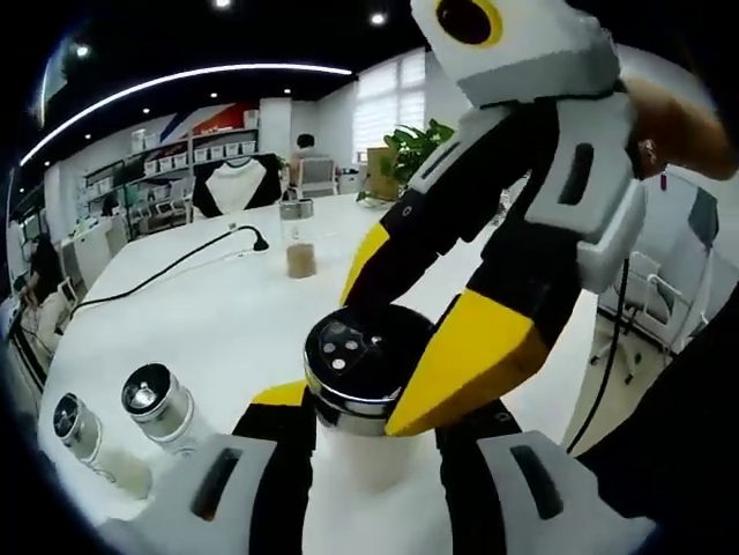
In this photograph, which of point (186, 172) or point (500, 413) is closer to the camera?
point (500, 413)

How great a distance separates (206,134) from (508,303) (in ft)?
17.42

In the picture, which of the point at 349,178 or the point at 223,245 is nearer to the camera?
the point at 223,245

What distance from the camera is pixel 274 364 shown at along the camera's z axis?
0.22 meters

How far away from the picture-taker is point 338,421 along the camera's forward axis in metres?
0.08

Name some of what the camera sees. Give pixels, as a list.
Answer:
- black cable [178,263]

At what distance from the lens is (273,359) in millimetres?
224

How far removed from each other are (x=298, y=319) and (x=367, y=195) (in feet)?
2.43

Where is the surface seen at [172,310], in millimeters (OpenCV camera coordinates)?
(-320, 55, 276)

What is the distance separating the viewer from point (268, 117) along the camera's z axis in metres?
3.84

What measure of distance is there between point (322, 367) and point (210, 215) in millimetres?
1199

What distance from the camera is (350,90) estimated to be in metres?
3.53

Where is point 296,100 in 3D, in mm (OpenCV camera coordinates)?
(-1786, -3834, 4096)

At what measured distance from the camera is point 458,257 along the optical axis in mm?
488

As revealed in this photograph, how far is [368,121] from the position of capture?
11.159 ft

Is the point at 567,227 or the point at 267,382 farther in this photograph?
the point at 267,382

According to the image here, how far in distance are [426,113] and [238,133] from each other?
361.1 centimetres

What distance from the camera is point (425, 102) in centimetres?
245.4
